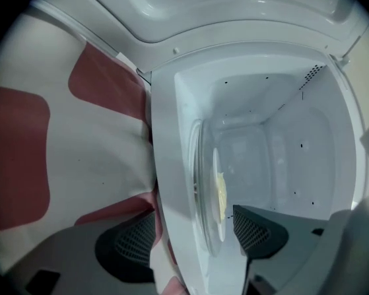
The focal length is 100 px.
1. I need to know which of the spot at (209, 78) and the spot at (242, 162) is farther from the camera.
The spot at (242, 162).
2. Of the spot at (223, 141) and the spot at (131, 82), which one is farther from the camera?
The spot at (223, 141).
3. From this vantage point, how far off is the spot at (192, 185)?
9 centimeters.
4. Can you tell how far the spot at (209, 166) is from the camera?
11 centimeters.
